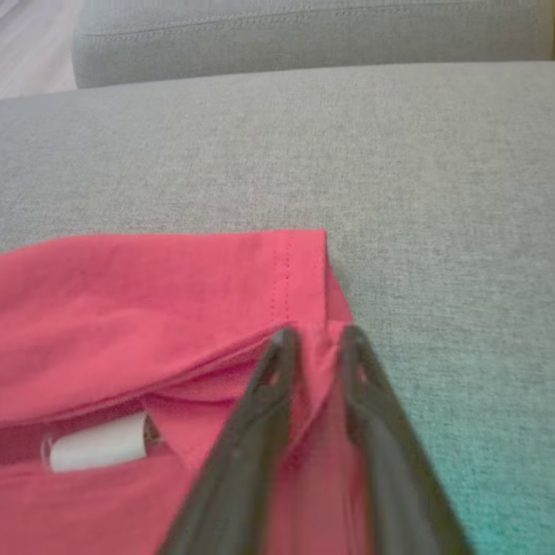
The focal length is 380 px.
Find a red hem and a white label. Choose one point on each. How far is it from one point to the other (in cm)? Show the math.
Red hem: at (312, 308), depth ~ 11.6 cm
White label: at (96, 451), depth ~ 10.2 cm
Gap across the image ~ 7.1 cm
Depth gap = 11.6 - 10.2 = 1.4 cm
Total distance = sqrt(gap across the image**2 + depth gap**2) = sqrt(7.1**2 + 1.4**2) = 7.2 cm
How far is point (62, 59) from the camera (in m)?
1.102
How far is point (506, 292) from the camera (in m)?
0.136
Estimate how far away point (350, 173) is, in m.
0.174
